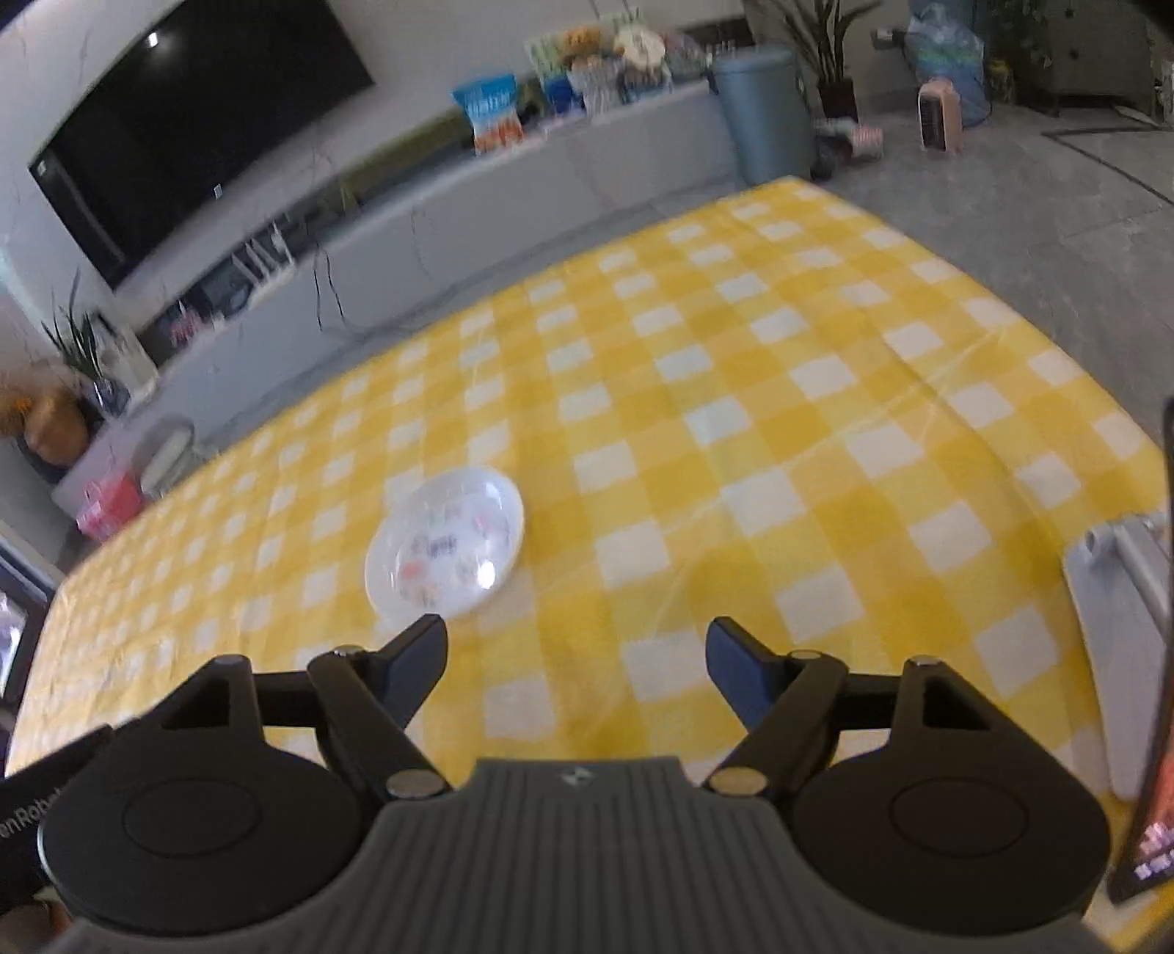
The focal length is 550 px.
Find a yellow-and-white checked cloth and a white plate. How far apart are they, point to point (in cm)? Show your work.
Yellow-and-white checked cloth: pixel (756, 409), depth ≈ 27.7 cm
White plate: pixel (446, 548), depth ≈ 29.3 cm
Offset in the image plane ≈ 18.1 cm
Depth offset = 29.3 − 27.7 = 1.6 cm
Straight-line distance = √(offset in the image plane² + depth offset²) = √(18.1² + 1.6²) = 18.2 cm
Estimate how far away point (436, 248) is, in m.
1.476
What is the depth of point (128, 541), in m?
0.520
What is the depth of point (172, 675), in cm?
32.4
